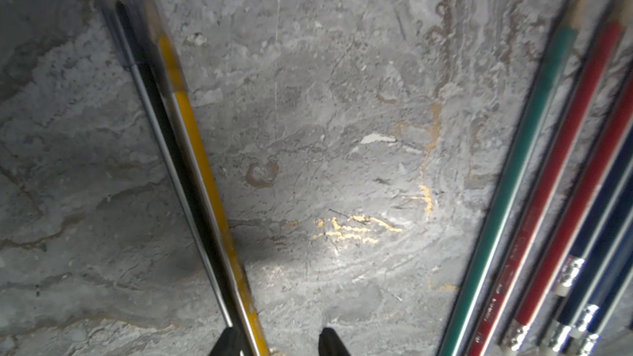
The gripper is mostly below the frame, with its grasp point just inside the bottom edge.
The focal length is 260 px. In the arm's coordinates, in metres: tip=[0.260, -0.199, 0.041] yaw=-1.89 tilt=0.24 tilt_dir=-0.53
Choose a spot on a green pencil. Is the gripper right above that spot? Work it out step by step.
Green pencil: at (564, 36)
Where the gripper would land: (278, 292)
Offset right in the picture ≈ 0.112 m
Offset up in the picture ≈ 0.105 m
Picture right, in the arm's axes = (cos(yaw), sin(yaw)) = (cos(-1.89), sin(-1.89)) = (-0.314, -0.949)
Picture up, in the arm's axes = (-sin(yaw), cos(yaw)) = (0.949, -0.314)
Move = offset right * picture right + offset up * picture up = 0.112 * (-0.314, -0.949) + 0.105 * (0.949, -0.314) = (0.064, -0.139) m
New position = tip + move = (0.260, -0.199) + (0.064, -0.139) = (0.324, -0.338) m
Distance to move = sqrt(0.064^2 + (-0.139)^2) = 0.153 m
Lined up (within 0.02 m)? 0.153 >= 0.02, so no
